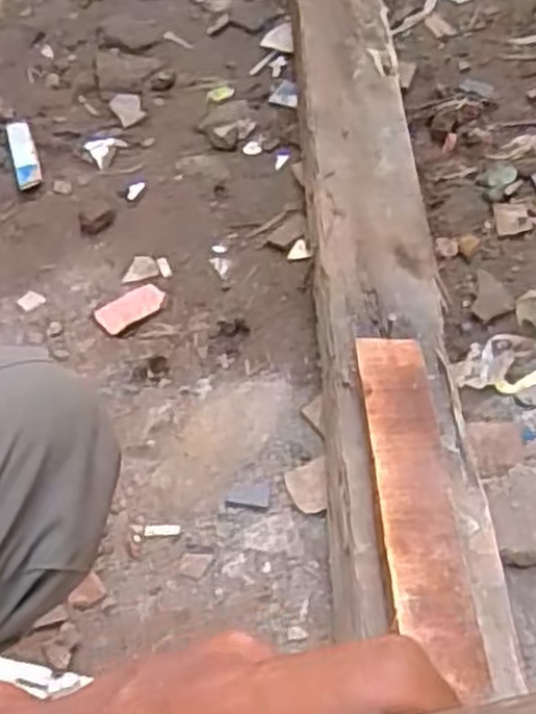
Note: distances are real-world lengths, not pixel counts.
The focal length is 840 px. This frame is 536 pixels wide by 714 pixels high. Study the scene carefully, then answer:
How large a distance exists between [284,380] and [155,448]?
5.84 inches

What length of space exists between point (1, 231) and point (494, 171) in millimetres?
631

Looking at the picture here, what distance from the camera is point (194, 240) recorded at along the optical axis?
1.03 metres

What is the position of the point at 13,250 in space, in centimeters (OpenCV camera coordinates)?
(-31.6, -13.3, 105.5)

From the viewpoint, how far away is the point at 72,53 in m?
1.37

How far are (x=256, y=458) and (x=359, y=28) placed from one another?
0.62 m

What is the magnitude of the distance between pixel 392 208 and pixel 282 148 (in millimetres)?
313

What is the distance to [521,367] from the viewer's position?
83.5 centimetres

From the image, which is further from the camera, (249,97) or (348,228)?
(249,97)

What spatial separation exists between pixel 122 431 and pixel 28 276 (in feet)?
0.89

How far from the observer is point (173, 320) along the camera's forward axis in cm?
94.4

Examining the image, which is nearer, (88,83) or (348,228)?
(348,228)

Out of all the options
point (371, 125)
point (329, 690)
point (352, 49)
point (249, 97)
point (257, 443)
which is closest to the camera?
point (329, 690)

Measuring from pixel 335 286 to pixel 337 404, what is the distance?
5.30 inches

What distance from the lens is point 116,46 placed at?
4.455ft

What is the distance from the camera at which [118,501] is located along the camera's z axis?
80.4 cm

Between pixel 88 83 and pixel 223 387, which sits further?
pixel 88 83

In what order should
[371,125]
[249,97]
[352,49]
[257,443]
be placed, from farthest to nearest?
1. [249,97]
2. [352,49]
3. [371,125]
4. [257,443]

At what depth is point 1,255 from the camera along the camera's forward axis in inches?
41.31

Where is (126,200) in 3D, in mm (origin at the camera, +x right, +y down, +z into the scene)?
(-183, -203, 1091)

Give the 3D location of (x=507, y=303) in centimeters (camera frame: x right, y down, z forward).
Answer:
(25.9, -5.8, 88.9)

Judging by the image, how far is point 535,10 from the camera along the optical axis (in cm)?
126.3

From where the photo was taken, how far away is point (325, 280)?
0.82 m
